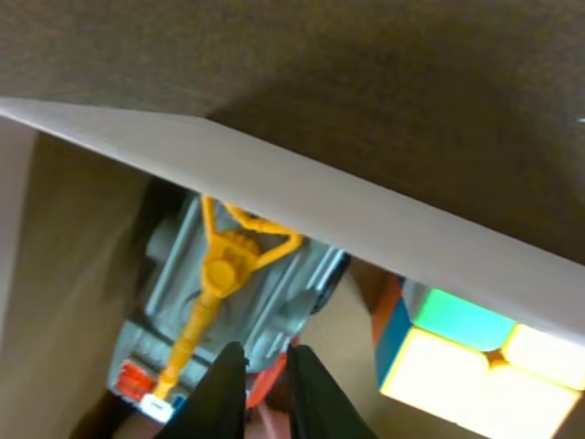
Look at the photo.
Give the depth of the spot at (374, 56) relative to the camera.
1) 29.6 cm
2) 15.0 cm
-> 2) 15.0 cm
What's the depth to the spot at (533, 188)?
1) 38.5 cm
2) 15.3 cm
3) 24.2 cm
4) 9.6 cm
-> 2) 15.3 cm
Please tell me the depth of the spot at (393, 318) as seen from the camera.
1) 24.7 cm
2) 13.6 cm
-> 2) 13.6 cm
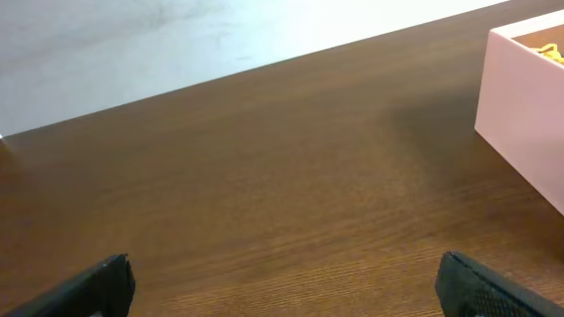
Give the depth of the spot at (200, 92) relative to the camera.
1) 57.1 cm
2) 96.2 cm
3) 20.1 cm
4) 33.9 cm
-> 1) 57.1 cm
What's the depth to the spot at (52, 149)?
1) 54.9 cm
2) 33.6 cm
-> 1) 54.9 cm
Please tell me the depth of the spot at (212, 122) as seen from the camera.
1) 22.2 cm
2) 47.8 cm
-> 2) 47.8 cm
